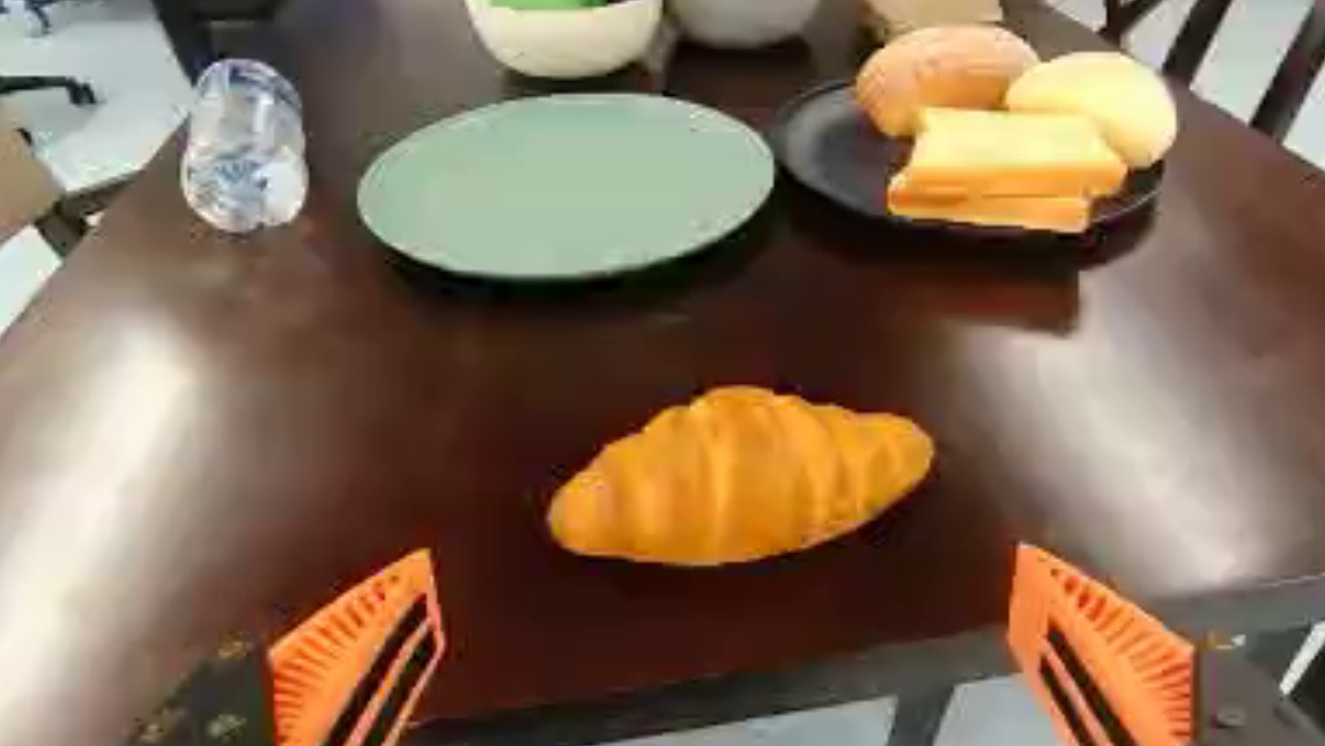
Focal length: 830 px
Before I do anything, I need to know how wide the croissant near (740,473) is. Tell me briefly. The width of the croissant near (740,473) is 2.4 inches.
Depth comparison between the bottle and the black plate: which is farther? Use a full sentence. Of the bottle and the black plate, the one with the larger depth is the black plate.
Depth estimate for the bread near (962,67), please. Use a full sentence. In camera coordinates, the bread near (962,67) has a depth of 22.5 inches.
